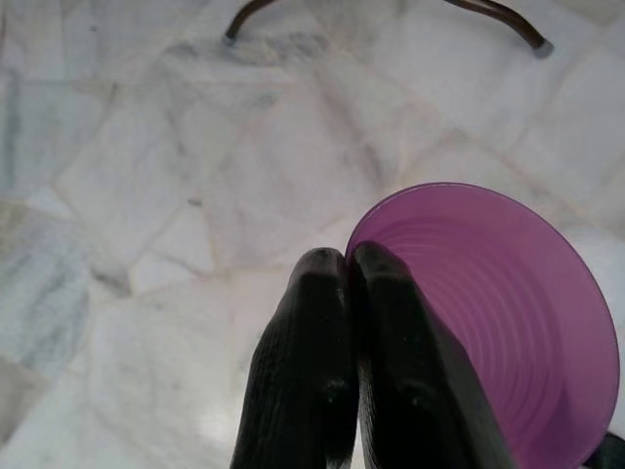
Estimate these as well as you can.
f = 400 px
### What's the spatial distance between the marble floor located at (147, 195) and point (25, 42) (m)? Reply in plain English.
They're about 0.591 metres apart.

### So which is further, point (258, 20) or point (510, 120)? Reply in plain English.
Point (258, 20) sits farther back.

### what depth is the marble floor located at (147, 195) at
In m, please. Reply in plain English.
0.840 metres or so.

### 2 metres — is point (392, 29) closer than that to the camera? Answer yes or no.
yes

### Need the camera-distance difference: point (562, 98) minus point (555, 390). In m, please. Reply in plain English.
0.582 metres, approximately.

